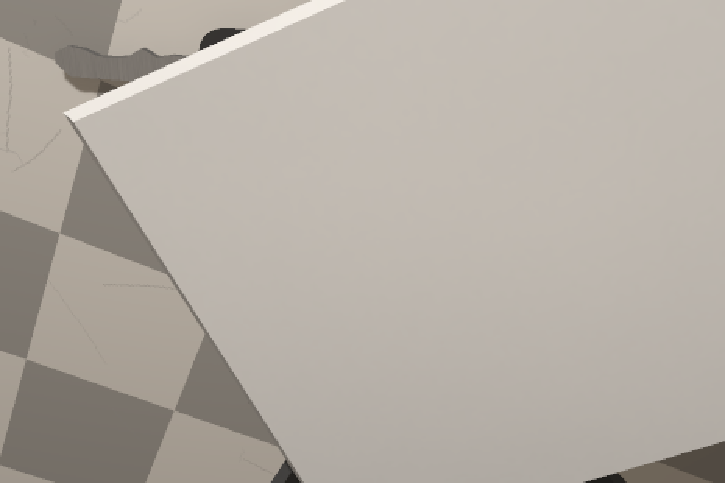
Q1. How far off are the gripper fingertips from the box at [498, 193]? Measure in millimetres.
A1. Right now, the box at [498, 193] is 108 millimetres from the gripper tips.

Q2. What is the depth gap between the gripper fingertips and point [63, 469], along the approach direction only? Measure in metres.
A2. The fingertips would draw even with point [63, 469] after a forward move of 0.005 metres.

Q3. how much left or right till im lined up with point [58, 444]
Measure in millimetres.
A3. For the fingers to line up with point [58, 444], the hand should shift 107 millimetres left.

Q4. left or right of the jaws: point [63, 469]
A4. The side of the gripper that point [63, 469] is on is the left.

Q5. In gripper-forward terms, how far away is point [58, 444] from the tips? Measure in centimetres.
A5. The gripper's remaining advance to be level with point [58, 444] is 0.5 centimetres.

